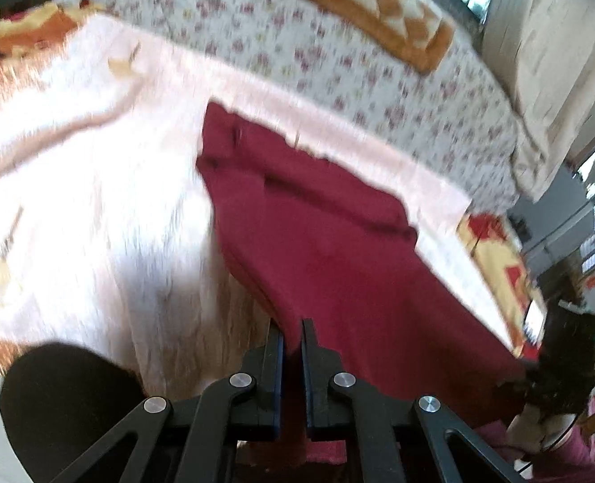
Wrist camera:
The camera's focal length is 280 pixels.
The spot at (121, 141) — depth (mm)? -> 276 millimetres.
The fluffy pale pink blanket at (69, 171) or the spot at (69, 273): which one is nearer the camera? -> The spot at (69, 273).
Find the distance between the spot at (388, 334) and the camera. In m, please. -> 0.235 metres.
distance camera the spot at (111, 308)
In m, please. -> 0.165 metres.
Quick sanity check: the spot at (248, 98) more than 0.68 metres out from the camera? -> No.
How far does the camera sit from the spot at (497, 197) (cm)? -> 85.2 centimetres.
